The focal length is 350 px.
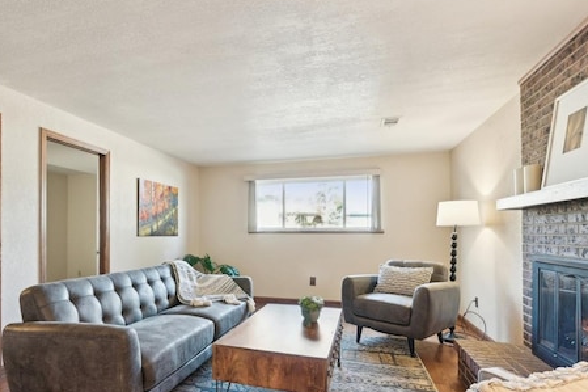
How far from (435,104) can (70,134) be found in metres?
3.36

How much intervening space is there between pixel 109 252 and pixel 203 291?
44.9 inches

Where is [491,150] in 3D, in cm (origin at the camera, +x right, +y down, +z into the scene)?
(192, -43, 378)

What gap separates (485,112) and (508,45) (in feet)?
4.39

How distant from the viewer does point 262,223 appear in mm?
5575

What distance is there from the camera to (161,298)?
3025 millimetres

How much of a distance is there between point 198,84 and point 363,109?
5.00 ft

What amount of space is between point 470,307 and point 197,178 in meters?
4.26

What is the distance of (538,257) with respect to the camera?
105 inches

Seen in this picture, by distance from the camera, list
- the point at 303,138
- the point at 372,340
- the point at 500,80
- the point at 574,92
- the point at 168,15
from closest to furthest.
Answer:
the point at 168,15, the point at 574,92, the point at 500,80, the point at 372,340, the point at 303,138

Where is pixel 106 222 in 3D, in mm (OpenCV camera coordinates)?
(-2032, 285, 3556)

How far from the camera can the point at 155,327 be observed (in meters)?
2.29

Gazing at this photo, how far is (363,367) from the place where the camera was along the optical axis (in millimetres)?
2815

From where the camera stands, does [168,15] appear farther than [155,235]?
No

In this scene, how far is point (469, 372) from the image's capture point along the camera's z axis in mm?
2403

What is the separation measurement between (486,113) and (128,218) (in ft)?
12.9

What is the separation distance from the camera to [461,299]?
177 inches

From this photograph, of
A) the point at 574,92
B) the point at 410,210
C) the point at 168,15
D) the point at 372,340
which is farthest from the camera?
the point at 410,210

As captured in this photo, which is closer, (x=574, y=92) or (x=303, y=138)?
(x=574, y=92)

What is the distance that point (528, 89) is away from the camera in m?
2.91

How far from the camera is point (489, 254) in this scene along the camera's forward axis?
3737 mm

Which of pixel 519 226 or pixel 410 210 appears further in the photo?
pixel 410 210

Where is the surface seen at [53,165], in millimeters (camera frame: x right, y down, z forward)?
(-3611, -449, 4900)
